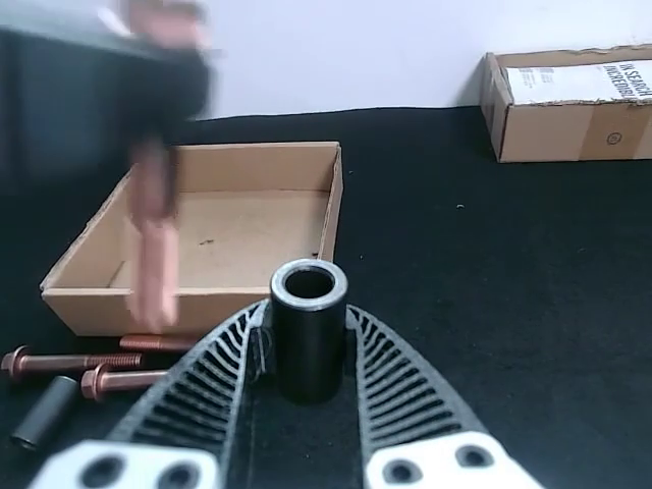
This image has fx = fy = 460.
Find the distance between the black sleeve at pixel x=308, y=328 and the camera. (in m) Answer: roughly 0.112 metres
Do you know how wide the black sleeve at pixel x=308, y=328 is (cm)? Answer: roughly 1.9 centimetres
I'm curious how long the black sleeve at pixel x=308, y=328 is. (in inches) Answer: roughly 1.6 inches
